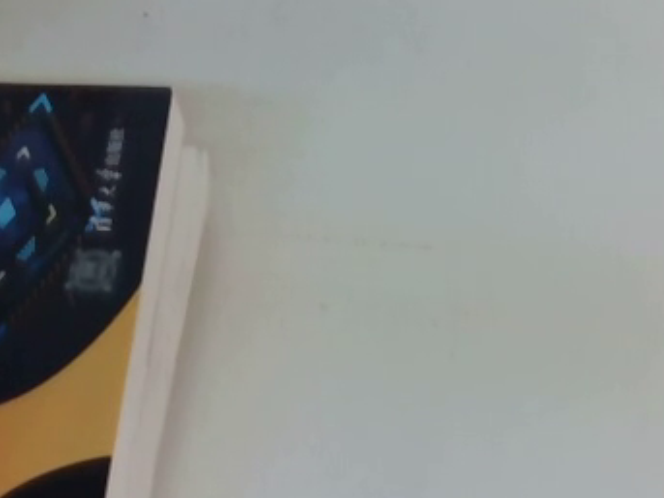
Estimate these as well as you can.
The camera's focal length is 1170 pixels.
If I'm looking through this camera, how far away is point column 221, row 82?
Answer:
16.6 in
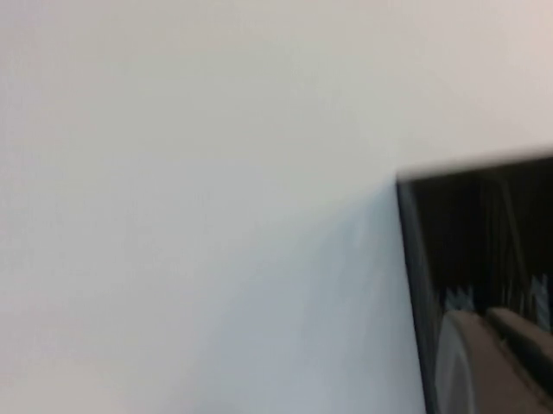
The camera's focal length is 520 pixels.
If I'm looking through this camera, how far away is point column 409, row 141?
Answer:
21.5 in
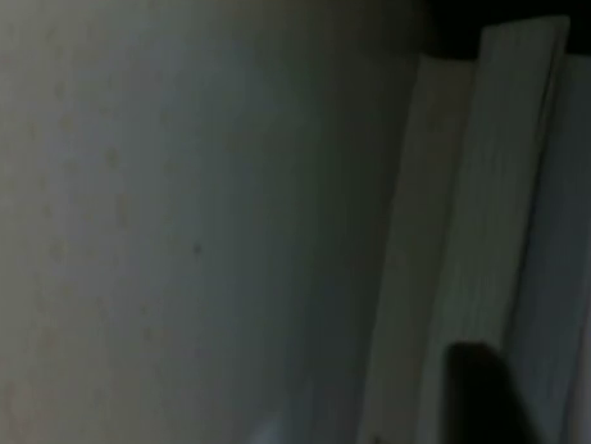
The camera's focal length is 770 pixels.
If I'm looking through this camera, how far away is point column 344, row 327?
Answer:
6.2 in
